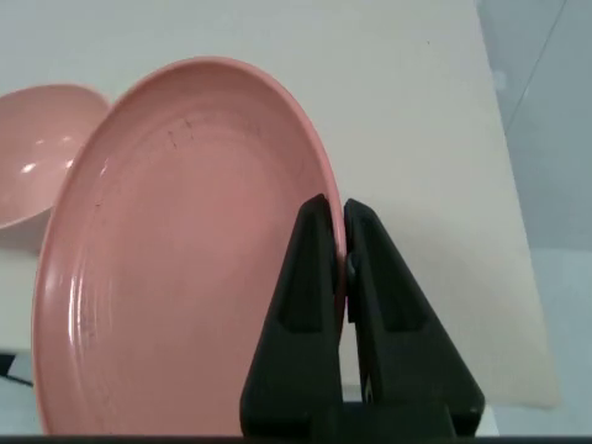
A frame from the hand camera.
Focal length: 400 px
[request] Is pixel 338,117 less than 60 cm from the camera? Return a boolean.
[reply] True
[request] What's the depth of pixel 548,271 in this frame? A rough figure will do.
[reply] Somewhere near 107 cm.
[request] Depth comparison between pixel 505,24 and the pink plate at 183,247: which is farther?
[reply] Pixel 505,24.
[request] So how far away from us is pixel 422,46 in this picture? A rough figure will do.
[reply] About 43 cm.
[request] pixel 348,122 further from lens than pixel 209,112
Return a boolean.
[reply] True
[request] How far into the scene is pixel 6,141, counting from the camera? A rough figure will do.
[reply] Roughly 33 cm.
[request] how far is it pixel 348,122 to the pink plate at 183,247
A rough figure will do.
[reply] Roughly 25 cm in a straight line.
